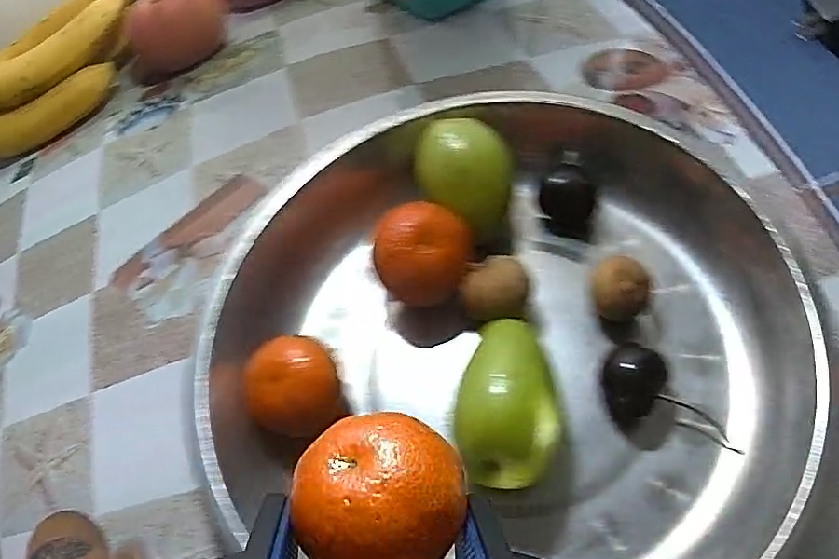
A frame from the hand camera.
Q: Do you know how wide the green mango at (510,428) is (inches)?
A: 1.3 inches
Q: What would the green mango at (510,428) measure tip to tip (inches)?
A: 2.2 inches
Q: How far do you reckon the green mango at (510,428) is from the metal tray at (665,528) (inches)?
A: 2.8 inches
